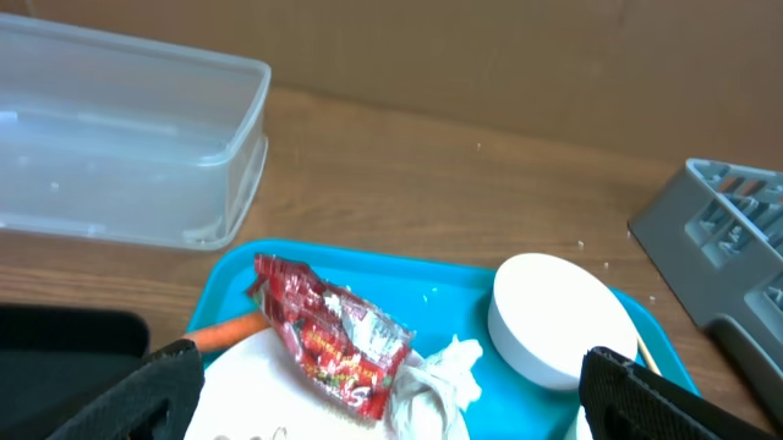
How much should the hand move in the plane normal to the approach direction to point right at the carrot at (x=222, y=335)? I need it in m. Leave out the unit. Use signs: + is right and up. (-0.114, -0.114)
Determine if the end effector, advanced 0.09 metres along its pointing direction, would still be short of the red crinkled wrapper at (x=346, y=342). yes
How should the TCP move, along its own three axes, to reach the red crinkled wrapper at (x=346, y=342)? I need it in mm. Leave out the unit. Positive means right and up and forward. (-31, -125, 140)
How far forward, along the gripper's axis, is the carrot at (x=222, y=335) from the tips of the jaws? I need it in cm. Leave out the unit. 13.5
